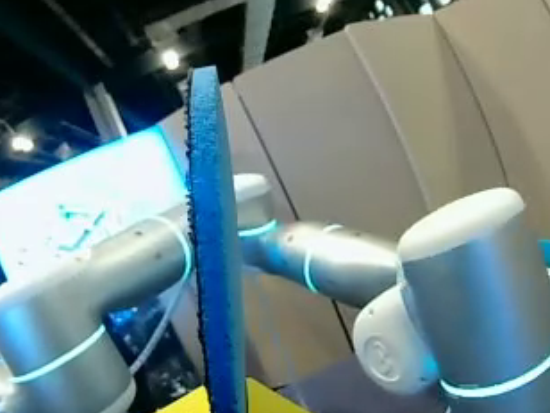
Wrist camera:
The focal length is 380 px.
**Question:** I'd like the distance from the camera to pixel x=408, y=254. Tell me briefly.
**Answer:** The camera is separated from pixel x=408, y=254 by 0.23 m.

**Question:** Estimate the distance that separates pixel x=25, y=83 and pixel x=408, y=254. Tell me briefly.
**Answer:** The estimated distance from pixel x=408, y=254 to pixel x=25, y=83 is 5.42 m.

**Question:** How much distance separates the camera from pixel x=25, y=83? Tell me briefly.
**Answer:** Measured from the camera, pixel x=25, y=83 is 4.08 m away.

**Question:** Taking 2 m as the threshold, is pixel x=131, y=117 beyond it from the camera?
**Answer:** yep

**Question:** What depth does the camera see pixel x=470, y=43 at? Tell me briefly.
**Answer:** The distance from the camera to pixel x=470, y=43 is 2.02 m.

